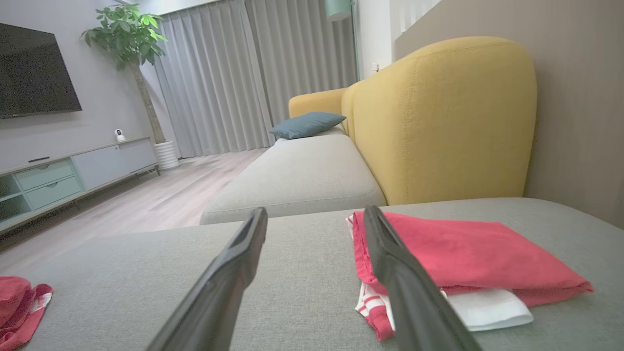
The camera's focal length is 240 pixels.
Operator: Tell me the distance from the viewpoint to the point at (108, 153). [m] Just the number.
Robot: 2.33
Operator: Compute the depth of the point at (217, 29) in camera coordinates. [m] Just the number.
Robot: 3.38
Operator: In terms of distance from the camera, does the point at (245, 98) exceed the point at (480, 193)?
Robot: yes
